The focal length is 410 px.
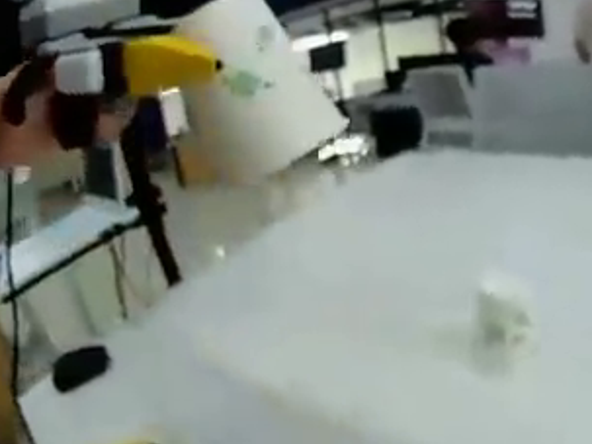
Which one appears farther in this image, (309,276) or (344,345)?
(309,276)

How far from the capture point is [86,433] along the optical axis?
38.5 cm

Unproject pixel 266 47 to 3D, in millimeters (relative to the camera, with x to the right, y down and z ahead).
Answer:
(-15, -75, 168)

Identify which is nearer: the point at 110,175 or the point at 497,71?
the point at 110,175

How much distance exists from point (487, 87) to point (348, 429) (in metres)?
1.078

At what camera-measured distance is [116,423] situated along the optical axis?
39.3cm

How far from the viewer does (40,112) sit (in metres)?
0.226

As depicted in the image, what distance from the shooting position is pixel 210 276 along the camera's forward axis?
2.325 feet

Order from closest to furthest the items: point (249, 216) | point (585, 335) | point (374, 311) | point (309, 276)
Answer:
point (585, 335), point (374, 311), point (309, 276), point (249, 216)

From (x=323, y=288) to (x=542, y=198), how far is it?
0.467 m

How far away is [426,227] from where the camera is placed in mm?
677

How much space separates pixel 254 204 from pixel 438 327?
3.998m

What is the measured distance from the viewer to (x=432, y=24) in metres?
4.788

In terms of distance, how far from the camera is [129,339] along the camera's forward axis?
569 millimetres

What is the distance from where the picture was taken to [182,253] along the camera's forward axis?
3.497 metres

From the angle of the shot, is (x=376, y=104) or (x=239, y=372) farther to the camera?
(x=376, y=104)

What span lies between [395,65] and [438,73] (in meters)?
3.371

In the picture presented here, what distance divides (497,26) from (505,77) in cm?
190.6

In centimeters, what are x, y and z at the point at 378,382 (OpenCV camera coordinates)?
(7.5, 15.0, 36.3)

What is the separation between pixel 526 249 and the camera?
1.709 feet

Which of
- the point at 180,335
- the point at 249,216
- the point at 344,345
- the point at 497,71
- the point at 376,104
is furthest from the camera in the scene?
the point at 376,104

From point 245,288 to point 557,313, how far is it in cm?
44.0

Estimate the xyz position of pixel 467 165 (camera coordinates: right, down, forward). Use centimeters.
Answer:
(44.0, -15.6, 100.6)
